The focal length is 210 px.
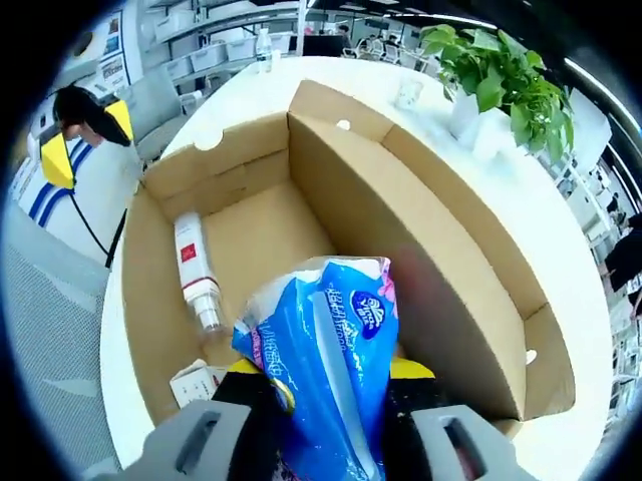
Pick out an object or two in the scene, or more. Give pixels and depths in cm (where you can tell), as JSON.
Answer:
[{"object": "small white carton", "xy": [194, 381], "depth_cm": 7.7}, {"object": "blue soft tissue pack", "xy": [325, 340], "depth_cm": 7.3}, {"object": "red label", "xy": [189, 253], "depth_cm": 14.8}, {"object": "potted green plant", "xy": [488, 70]}, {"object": "open cardboard shoe box", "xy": [420, 252], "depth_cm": 10.0}]

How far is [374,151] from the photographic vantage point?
19.2cm

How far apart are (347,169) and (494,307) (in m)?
0.135

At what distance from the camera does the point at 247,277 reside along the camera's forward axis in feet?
0.566

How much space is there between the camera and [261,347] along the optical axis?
78 millimetres

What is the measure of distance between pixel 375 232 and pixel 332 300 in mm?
65

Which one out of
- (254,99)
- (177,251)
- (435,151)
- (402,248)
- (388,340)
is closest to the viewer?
(388,340)

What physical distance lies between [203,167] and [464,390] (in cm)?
26.5

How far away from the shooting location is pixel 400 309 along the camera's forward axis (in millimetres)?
134

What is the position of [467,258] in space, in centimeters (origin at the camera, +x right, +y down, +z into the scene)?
(10.3, 0.0, 13.6)

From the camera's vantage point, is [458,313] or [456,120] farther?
[456,120]

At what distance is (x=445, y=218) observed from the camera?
0.171 m

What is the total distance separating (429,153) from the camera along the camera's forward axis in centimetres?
21.2

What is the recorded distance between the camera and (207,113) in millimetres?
351

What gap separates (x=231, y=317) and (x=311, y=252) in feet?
0.295

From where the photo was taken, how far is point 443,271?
93 millimetres

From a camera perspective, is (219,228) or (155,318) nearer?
(155,318)

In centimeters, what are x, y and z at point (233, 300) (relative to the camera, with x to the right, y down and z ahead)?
(-8.1, 3.5, 16.1)
